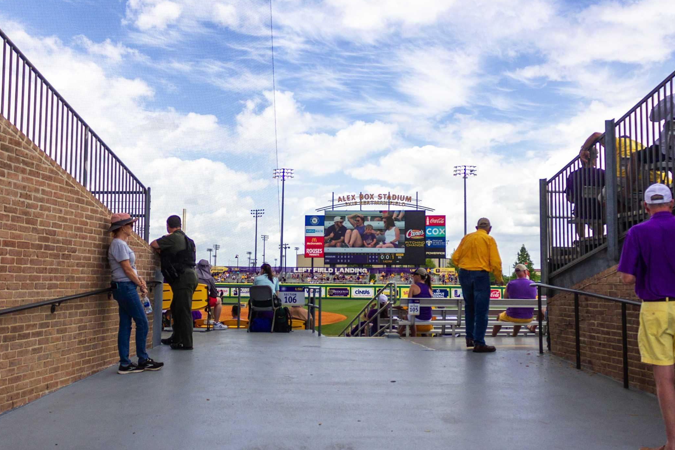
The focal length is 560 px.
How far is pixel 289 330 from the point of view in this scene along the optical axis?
11.8 meters

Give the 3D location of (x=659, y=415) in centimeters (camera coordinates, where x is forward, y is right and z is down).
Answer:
(466, 265, 157)

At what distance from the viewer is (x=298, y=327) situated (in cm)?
1312

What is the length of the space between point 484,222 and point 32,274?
236 inches

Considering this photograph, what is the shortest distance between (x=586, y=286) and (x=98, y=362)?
5783 mm

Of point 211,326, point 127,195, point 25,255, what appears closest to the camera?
point 25,255

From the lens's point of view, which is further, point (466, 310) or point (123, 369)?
point (466, 310)

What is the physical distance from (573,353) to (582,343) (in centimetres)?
43

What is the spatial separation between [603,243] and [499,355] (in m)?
2.18

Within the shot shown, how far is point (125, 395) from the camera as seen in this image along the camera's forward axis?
17.2ft

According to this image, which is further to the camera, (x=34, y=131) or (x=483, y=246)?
(x=483, y=246)

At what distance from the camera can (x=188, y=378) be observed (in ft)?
19.7

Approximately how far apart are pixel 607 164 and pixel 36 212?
6.14 m

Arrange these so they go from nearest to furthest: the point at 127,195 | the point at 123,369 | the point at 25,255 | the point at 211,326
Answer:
the point at 25,255 → the point at 123,369 → the point at 127,195 → the point at 211,326

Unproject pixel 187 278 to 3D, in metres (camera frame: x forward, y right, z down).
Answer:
(8.03, -2.15, 0.76)

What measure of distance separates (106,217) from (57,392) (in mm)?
2160

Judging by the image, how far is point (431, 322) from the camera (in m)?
12.2

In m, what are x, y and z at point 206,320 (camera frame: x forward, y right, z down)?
(13.25, -3.09, 2.25)

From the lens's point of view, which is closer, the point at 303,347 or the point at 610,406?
the point at 610,406

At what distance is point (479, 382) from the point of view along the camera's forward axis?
5942 millimetres

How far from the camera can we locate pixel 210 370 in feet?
21.2

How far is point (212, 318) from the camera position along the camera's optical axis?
13.3 meters

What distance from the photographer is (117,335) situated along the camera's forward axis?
6.83 m
